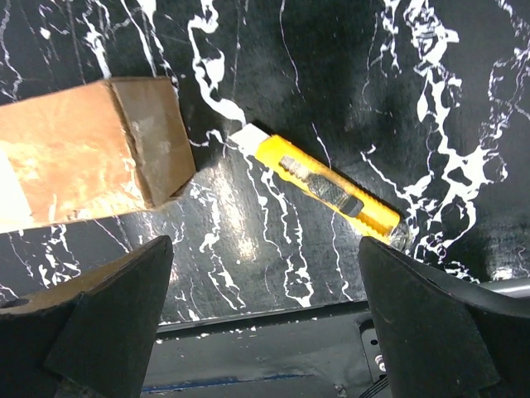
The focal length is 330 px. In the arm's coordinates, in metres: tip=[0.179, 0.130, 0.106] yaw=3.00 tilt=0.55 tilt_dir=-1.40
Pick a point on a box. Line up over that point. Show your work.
Box: pixel (98, 149)
Going straight down, the gripper lands at: (290, 183)
Gap right in the picture ~ -0.095 m
Gap up in the picture ~ 0.038 m
Picture right, in the arm's axes = (cos(yaw), sin(yaw)) = (cos(3.00), sin(3.00)) = (-0.990, 0.141)
Picture up, in the arm's axes = (-sin(yaw), cos(yaw)) = (-0.141, -0.990)
Move = gap right * picture right + gap up * picture up = -0.095 * (-0.990, 0.141) + 0.038 * (-0.141, -0.990) = (0.089, -0.051) m
Target = tip + move = (0.179, 0.130) + (0.089, -0.051) = (0.268, 0.079) m
Length of the move = sqrt(0.089**2 + (-0.051)**2) = 0.103 m
Lined up before moving (within 0.02 m)? 0.103 >= 0.02, so no
